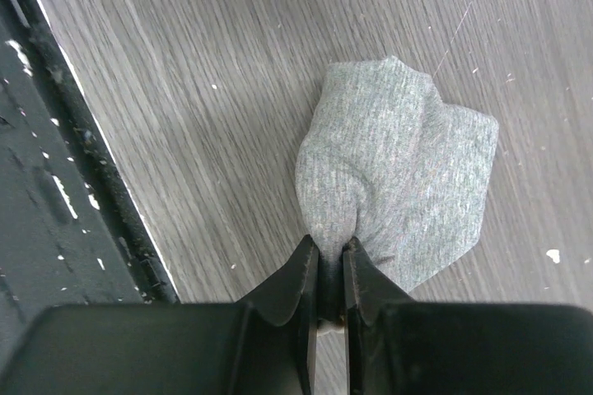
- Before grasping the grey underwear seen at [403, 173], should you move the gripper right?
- Yep.
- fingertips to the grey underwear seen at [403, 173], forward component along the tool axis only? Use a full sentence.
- Along the gripper's pointing direction, the grey underwear seen at [403, 173] lies ahead of the fingertips by 0.025 metres.
